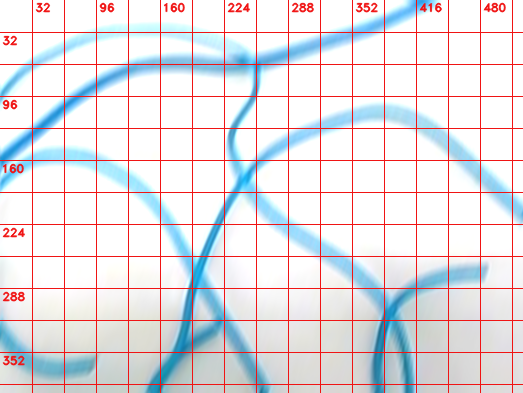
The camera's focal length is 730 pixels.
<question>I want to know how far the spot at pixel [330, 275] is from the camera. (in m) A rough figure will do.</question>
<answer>0.18</answer>
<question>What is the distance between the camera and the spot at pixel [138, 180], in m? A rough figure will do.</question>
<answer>0.19</answer>
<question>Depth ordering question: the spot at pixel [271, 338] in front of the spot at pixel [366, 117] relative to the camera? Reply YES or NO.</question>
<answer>YES</answer>
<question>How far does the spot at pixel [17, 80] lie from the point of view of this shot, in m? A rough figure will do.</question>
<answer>0.20</answer>
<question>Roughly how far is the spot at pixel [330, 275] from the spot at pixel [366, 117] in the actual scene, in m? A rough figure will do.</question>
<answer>0.05</answer>
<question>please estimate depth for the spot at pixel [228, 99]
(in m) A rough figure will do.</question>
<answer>0.20</answer>
